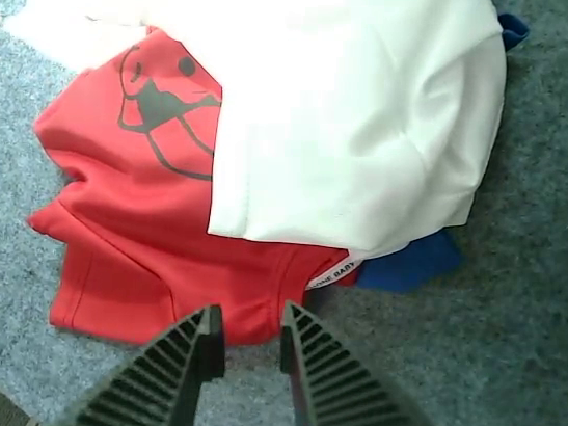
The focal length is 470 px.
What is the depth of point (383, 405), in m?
0.09
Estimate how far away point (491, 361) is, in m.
0.24
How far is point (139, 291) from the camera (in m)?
0.28
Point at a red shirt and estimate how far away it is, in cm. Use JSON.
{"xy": [130, 130], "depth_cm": 25.1}
